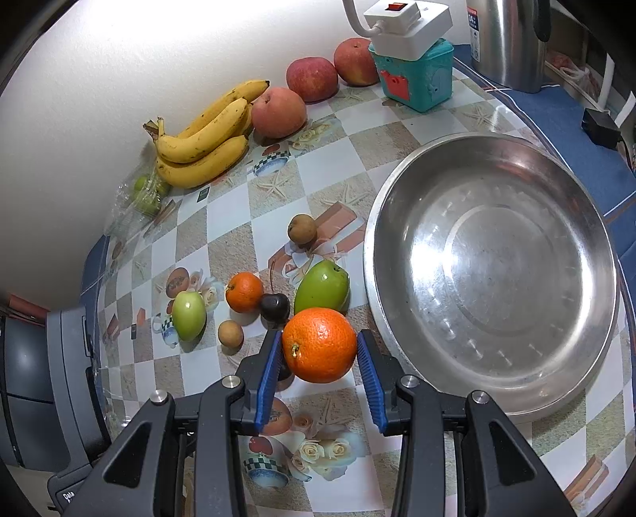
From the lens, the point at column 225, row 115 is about 10 in away.
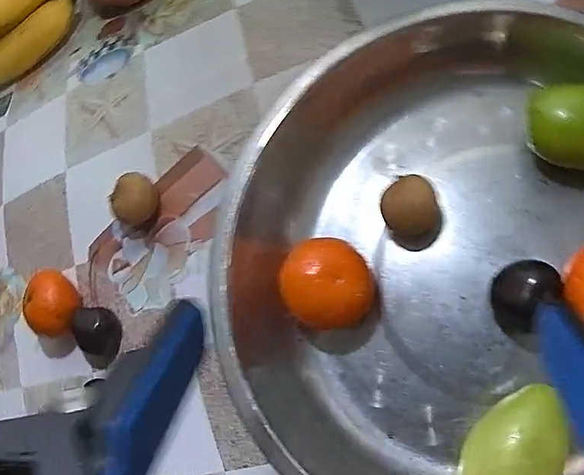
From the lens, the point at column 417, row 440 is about 7 in away.
